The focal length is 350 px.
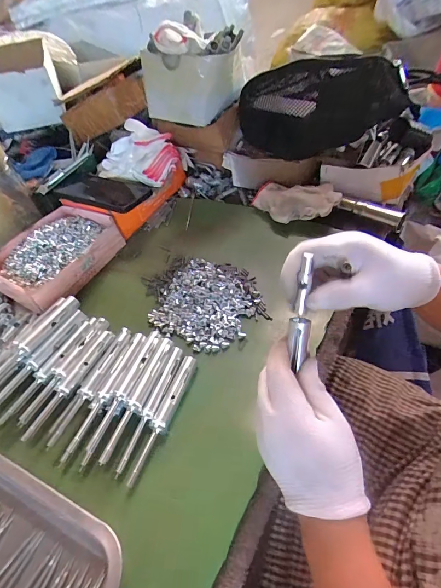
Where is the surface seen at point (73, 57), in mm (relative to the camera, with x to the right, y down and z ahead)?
(-331, -532, 796)

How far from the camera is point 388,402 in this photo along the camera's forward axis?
47.8 centimetres

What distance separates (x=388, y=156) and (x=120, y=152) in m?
0.462

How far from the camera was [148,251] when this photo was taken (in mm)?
576

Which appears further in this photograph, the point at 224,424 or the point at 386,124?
the point at 386,124

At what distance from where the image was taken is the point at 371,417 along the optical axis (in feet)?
1.531

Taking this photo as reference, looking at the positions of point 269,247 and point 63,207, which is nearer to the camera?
point 269,247

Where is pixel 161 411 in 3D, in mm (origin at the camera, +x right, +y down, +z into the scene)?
(-64, 126, 379)

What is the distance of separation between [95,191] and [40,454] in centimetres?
44.9

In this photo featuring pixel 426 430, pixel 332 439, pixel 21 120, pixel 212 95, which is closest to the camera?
pixel 332 439

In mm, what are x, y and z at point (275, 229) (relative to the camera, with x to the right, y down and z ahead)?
(84, -98, 542)

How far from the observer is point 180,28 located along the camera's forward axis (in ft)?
1.693

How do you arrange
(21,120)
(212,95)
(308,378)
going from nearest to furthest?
(308,378)
(212,95)
(21,120)

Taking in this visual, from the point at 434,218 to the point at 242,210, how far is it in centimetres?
69.0

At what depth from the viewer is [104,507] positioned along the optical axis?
0.331 m

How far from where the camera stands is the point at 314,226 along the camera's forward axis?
1.748 feet

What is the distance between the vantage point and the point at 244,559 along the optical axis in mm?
302

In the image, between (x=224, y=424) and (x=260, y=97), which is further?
(x=260, y=97)

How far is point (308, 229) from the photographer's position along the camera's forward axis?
21.02 inches

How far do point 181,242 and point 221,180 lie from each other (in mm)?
161

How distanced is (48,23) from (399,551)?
178.2 cm

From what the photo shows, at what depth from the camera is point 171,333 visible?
1.502 ft

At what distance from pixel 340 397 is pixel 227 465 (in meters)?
0.205
